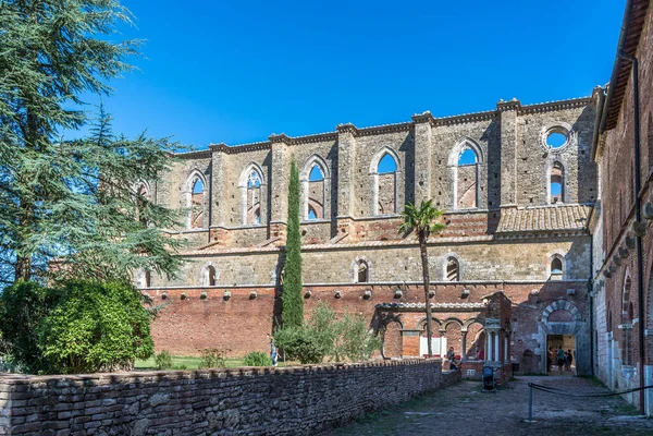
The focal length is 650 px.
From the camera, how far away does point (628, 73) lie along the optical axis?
45.6 feet

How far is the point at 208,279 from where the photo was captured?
115 feet

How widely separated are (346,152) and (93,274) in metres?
23.8

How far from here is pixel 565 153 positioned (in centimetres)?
3234

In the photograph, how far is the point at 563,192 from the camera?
3216cm

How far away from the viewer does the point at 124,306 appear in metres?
12.9

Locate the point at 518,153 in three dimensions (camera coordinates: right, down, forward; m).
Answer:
(9.86, -3.32, 33.25)

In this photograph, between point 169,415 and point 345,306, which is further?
point 345,306

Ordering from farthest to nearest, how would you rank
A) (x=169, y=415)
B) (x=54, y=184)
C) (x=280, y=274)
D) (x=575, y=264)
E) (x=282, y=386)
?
(x=280, y=274)
(x=575, y=264)
(x=54, y=184)
(x=282, y=386)
(x=169, y=415)

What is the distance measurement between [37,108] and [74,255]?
3.35 metres

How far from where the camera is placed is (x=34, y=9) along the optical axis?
14852 millimetres

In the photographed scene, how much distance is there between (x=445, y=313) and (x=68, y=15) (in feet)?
60.5

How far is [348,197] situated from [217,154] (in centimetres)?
946

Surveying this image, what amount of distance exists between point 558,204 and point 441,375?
15.6 metres

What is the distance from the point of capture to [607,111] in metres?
16.4

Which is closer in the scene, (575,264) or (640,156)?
(640,156)

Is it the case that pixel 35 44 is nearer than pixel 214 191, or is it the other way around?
pixel 35 44

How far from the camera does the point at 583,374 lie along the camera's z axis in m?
25.6

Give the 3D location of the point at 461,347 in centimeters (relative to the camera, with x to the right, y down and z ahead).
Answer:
(547, 521, 2616)

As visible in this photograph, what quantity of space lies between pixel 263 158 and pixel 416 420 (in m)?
28.8

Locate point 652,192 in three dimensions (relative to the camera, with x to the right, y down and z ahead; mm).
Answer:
(5192, -407, 10320)

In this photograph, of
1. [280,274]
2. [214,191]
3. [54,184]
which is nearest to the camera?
[54,184]

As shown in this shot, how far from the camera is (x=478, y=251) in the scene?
2939 centimetres
